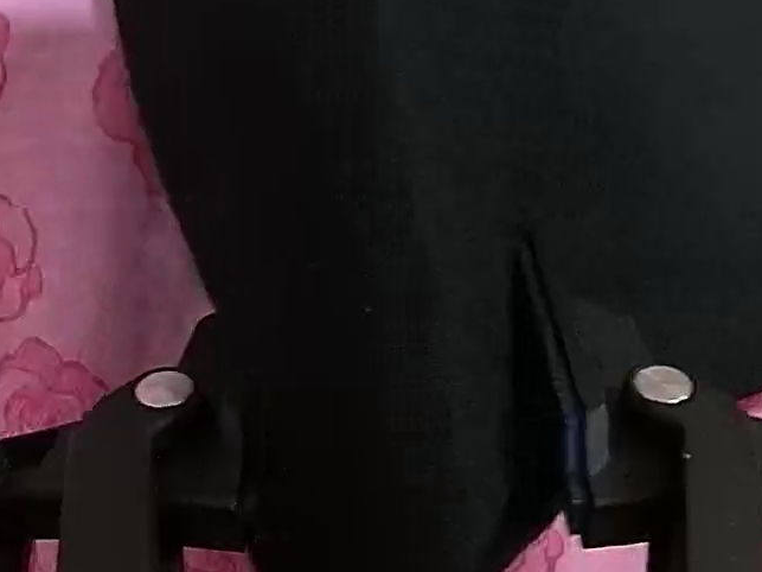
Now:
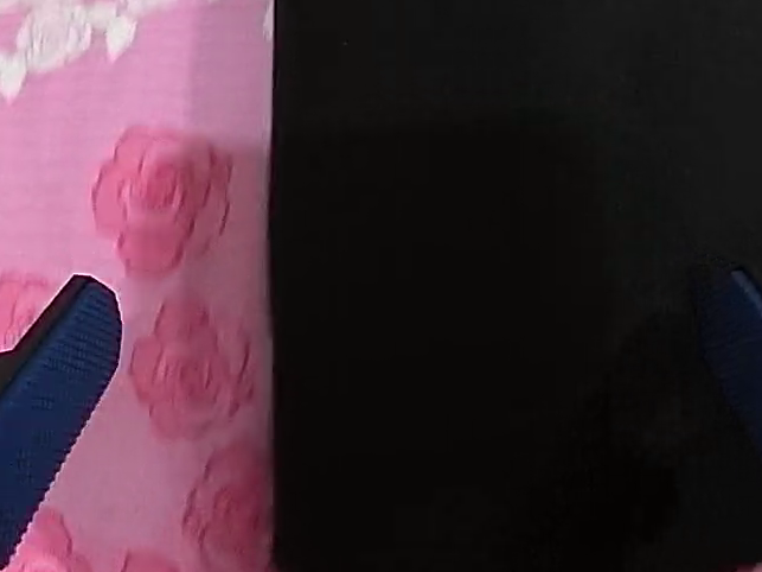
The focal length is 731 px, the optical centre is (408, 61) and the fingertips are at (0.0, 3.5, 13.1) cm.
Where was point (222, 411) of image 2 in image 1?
[9, 307]
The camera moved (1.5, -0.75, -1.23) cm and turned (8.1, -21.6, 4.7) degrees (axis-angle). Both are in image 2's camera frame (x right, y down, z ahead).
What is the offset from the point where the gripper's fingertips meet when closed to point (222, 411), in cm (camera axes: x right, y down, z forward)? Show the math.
Same point in image 1: (9, 307)
Lens distortion: too large to triangulate
Estimated depth ≈ 14.6 cm
Right of the camera ≈ -4.2 cm
Down from the camera ≈ 7.8 cm
From the fingertips = (right, down, depth) - fingertips = (-4.2, 7.8, 14.6) - (0.0, 3.5, 13.1) = (-4.2, 4.3, 1.5) cm
Between the fingers? no
